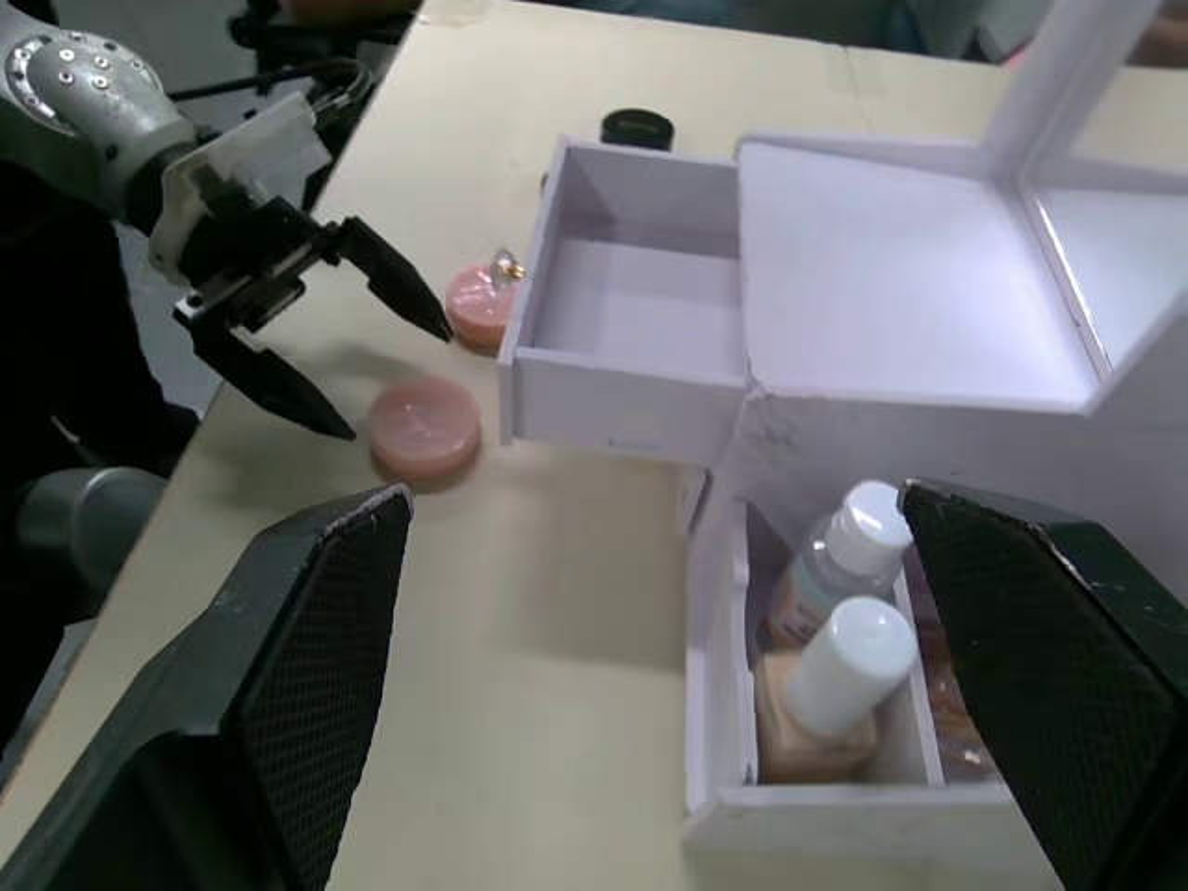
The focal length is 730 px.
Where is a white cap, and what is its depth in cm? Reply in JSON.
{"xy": [860, 658], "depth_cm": 19.2}
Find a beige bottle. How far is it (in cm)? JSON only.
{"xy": [819, 695], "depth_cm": 20.5}
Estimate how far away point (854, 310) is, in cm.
25.4
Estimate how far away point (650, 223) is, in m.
0.362
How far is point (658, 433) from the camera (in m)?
0.271
